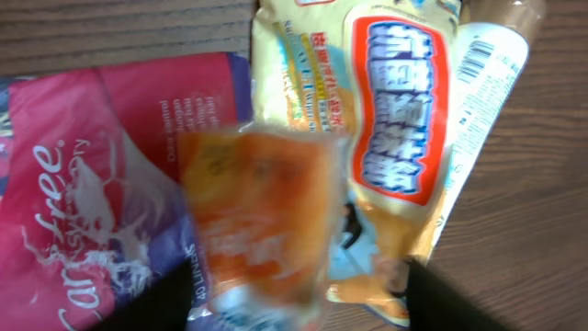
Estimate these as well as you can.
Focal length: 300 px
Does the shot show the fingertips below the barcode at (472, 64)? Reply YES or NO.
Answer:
YES
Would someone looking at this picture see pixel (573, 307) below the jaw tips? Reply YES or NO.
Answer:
YES
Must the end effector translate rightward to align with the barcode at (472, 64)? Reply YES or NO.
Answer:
YES
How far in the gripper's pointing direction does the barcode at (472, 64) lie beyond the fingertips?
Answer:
10.8 centimeters
